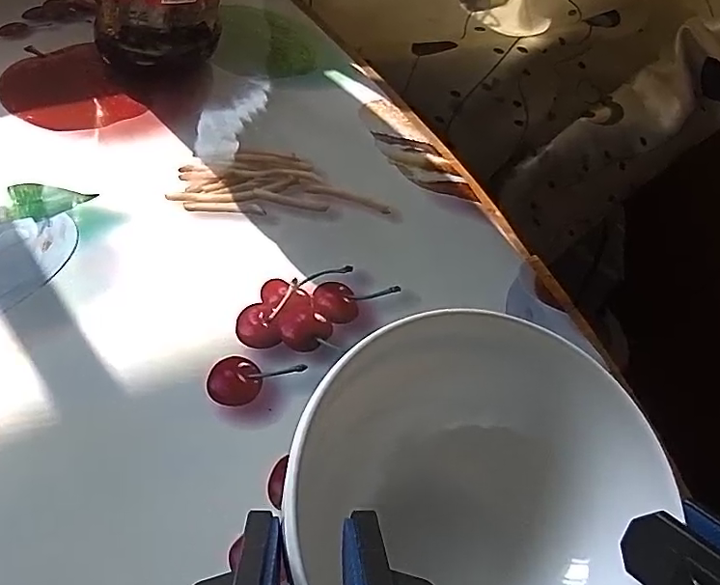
**By how much does the camera's distance to point (x=361, y=247) exceed its distance to point (x=21, y=543), in m?**
The range offset of point (x=361, y=247) beyond point (x=21, y=543) is 0.107 metres.

**Is point (x=36, y=56) nearer the camera than the food-print table near (x=78, y=466) is? Reply YES or NO.**
NO

**As seen in the photo, which lies farther from the camera: point (x=704, y=85) or point (x=53, y=492)?**
Of point (x=704, y=85) and point (x=53, y=492), the one with the larger depth is point (x=704, y=85).

